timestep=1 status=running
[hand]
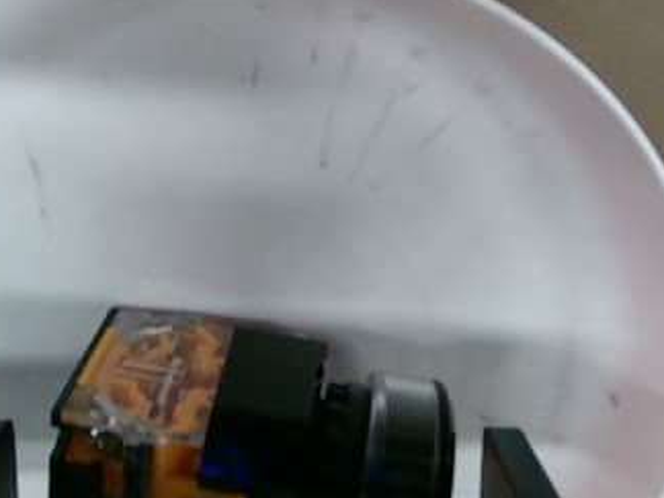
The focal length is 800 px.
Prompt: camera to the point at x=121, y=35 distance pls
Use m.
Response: 0.131 meters

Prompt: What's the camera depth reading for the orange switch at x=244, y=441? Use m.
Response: 0.134 meters

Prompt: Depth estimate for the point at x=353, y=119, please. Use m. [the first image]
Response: 0.144 meters

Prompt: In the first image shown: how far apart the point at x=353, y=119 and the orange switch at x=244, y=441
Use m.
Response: 0.059 meters

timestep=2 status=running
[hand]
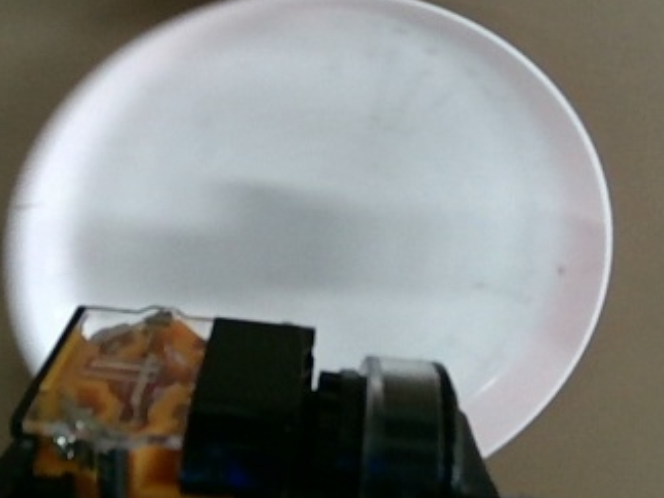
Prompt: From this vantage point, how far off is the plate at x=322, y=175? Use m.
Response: 0.251 meters

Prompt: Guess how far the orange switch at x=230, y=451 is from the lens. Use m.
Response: 0.119 meters

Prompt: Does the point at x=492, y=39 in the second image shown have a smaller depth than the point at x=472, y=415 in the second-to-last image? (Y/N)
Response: N

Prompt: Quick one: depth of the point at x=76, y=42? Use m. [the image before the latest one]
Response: 0.130 meters

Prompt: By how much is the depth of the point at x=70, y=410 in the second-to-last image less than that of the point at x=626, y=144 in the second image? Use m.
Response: 0.126 meters

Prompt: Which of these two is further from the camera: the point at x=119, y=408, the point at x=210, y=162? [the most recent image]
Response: The point at x=210, y=162

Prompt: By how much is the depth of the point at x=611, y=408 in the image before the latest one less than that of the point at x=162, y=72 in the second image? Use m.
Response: 0.052 meters

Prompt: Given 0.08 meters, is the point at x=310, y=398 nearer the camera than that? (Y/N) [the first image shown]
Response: N

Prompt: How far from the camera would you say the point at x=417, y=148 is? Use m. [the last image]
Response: 0.249 meters

